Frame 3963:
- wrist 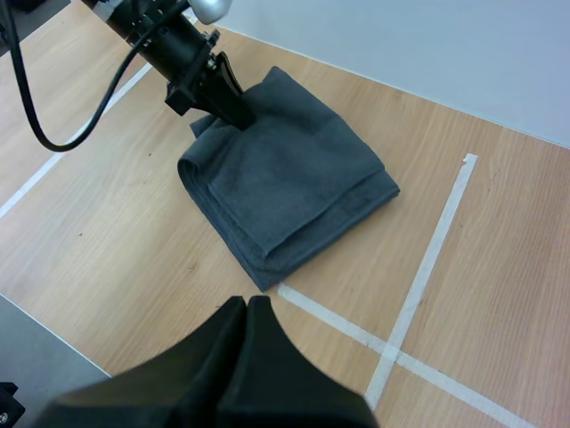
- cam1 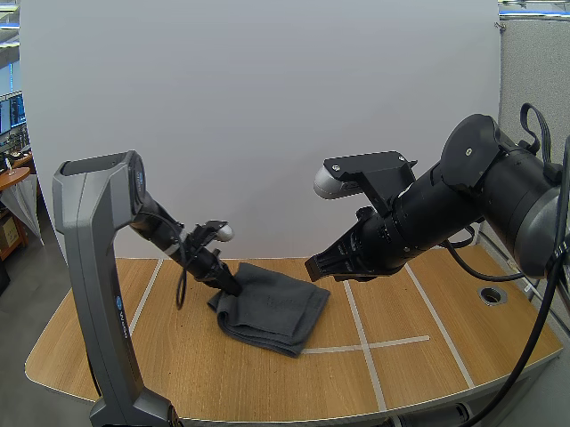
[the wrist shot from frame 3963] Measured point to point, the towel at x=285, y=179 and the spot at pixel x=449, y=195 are 18.0 centimeters apart.
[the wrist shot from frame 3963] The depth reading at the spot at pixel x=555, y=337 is 30.7 centimeters.
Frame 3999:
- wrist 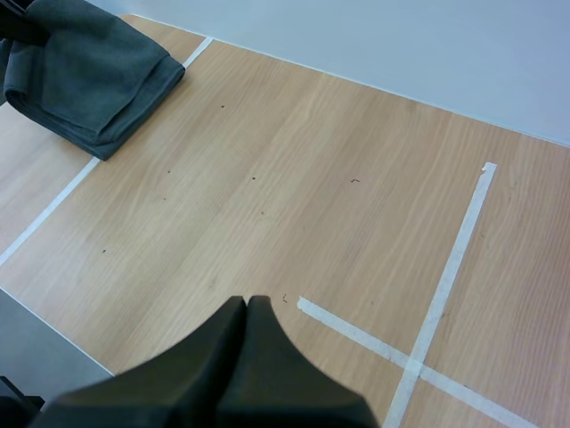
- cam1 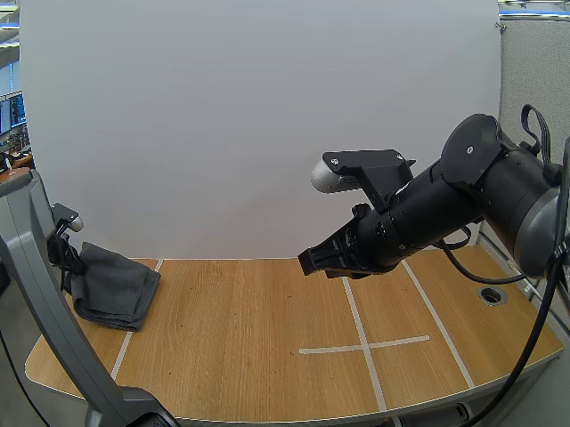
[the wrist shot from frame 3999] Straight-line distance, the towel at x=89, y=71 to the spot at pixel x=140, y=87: 7.2 centimeters.
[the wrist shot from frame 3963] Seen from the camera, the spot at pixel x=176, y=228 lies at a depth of 37.7 centimeters.
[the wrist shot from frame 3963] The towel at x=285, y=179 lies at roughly 36.1 centimeters from the camera.
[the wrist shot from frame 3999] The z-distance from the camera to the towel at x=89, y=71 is 47.3 centimeters.
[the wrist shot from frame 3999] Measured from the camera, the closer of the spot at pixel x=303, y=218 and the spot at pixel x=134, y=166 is the spot at pixel x=303, y=218.
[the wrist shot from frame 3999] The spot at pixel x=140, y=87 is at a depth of 47.9 centimeters.
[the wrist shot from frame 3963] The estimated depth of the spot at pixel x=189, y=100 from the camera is 32.4 centimeters.
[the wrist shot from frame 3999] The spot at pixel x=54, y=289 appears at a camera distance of 37.4 centimeters.
